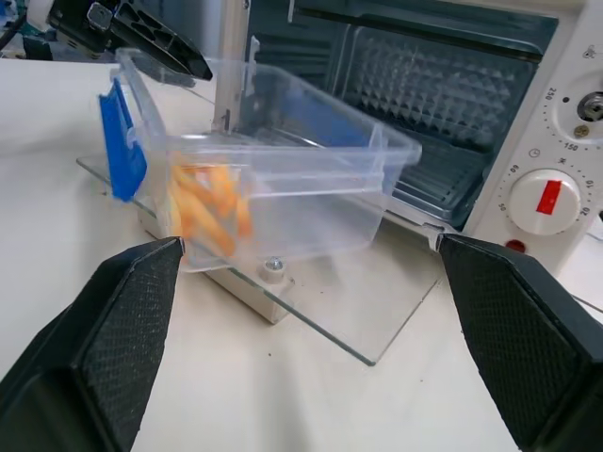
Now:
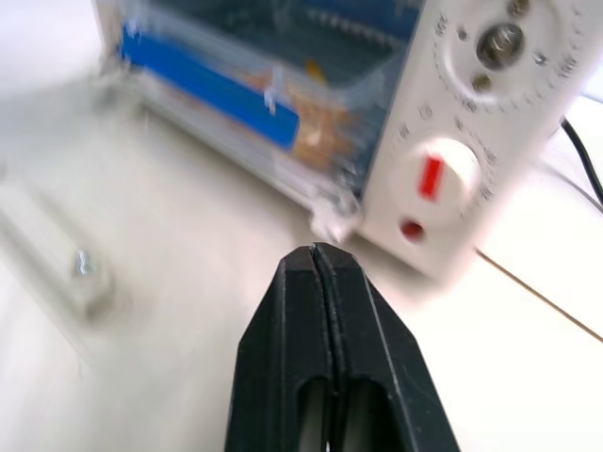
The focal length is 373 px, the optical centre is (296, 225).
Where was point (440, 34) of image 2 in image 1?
[549, 98]
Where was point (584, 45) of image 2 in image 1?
out of view
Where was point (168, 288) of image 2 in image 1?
[324, 292]
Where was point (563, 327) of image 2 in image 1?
out of view
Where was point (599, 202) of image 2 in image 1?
out of view
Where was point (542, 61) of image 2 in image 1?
out of view
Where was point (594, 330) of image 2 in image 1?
out of view
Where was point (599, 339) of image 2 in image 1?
out of view
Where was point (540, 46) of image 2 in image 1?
out of view
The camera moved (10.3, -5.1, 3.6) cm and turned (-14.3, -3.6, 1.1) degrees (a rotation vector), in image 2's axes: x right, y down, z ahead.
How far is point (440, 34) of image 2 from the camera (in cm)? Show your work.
Same point in image 1: (549, 98)
Lens distortion: small
Corrected for the turn = (549, 98) rotated by (14.3, 3.6, -1.1) degrees = (619, -35)
Shift in x = 619 − 440 = 179 px
Pixels from centre = 619 − 296 = 323 px
Depth = (focal length × move right − pixels from centre × move ahead) / shift = (373 × 10.3 − 323 × 3.6) / 179 = (3841.9 − 1162.8) / 179 = 2679.1 / 179 = 15.0 cm
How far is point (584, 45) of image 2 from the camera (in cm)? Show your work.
Same point in image 1: out of view, so can't triangulate
Estimated depth ≈ 12.5 cm
